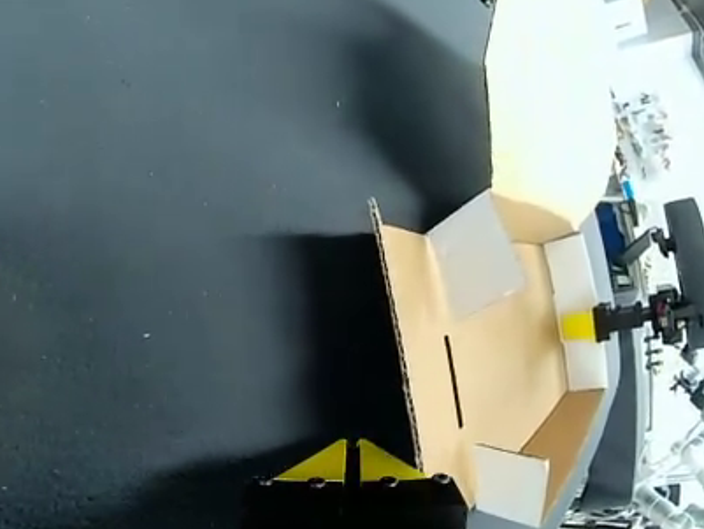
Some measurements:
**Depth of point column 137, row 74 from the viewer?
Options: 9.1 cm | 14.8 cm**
9.1 cm

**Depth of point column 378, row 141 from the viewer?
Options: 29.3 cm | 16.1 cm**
16.1 cm

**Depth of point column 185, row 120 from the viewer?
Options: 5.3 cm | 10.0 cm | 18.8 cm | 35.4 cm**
10.0 cm

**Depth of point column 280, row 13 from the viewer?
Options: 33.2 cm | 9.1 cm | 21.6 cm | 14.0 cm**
14.0 cm

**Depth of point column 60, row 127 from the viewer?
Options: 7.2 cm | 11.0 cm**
7.2 cm

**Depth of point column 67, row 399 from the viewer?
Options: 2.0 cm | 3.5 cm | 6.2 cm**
6.2 cm

